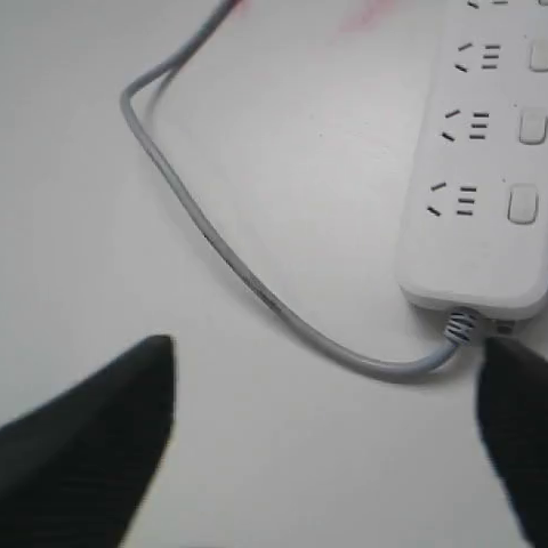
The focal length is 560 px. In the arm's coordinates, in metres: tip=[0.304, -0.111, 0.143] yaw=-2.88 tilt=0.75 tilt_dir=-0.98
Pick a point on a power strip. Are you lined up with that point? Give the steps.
Power strip: at (481, 214)
Where the gripper would land if lowered straight down: (424, 427)
Offset right in the image ≈ 0.036 m
Offset up in the image ≈ 0.094 m
Image right, in the arm's axes = (cos(yaw), sin(yaw)) = (cos(-2.88), sin(-2.88)) = (-0.966, -0.259)
Image up, in the arm's axes = (-sin(yaw), cos(yaw)) = (0.259, -0.966)
Move = offset right × image right + offset up × image up = 0.036 × (-0.966, -0.259) + 0.094 × (0.259, -0.966) = (-0.010, -0.100) m
New position = tip + move = (0.304, -0.111) + (-0.010, -0.100) = (0.294, -0.211) m
Length of the move = √((-0.010)² + (-0.100)²) = 0.100 m
Lined up (within 0.02 m)? 0.100 ≥ 0.02, so no
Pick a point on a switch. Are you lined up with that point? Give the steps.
Switch: at (524, 194)
Where the gripper would land if lowered straight down: (424, 427)
Offset right in the image ≈ 0.056 m
Offset up in the image ≈ 0.100 m
Image right, in the arm's axes = (cos(yaw), sin(yaw)) = (cos(-2.88), sin(-2.88)) = (-0.966, -0.259)
Image up, in the arm's axes = (-sin(yaw), cos(yaw)) = (0.259, -0.966)
Move = offset right × image right + offset up × image up = 0.056 × (-0.966, -0.259) + 0.100 × (0.259, -0.966) = (-0.028, -0.111) m
New position = tip + move = (0.304, -0.111) + (-0.028, -0.111) = (0.276, -0.222) m
Length of the move = √((-0.028)² + (-0.111)²) = 0.114 m
Lined up (within 0.02 m)? 0.114 ≥ 0.02, so no
